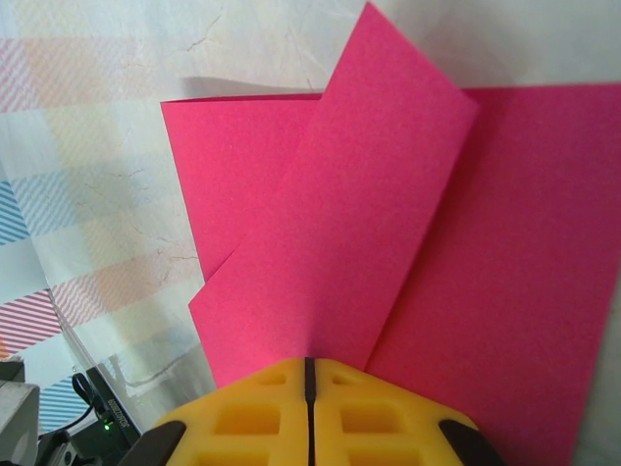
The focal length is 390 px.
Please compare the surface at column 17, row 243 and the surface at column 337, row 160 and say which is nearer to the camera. the surface at column 337, row 160
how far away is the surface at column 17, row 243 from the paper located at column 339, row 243 0.637 m
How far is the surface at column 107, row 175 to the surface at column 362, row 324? 0.142 m
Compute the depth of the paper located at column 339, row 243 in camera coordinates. 0.070 m
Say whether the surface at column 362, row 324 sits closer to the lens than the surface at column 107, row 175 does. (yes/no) yes
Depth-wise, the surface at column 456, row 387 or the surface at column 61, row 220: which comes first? the surface at column 456, row 387
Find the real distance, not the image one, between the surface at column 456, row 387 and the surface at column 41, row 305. 0.691 m
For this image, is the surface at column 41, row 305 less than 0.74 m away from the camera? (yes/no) yes
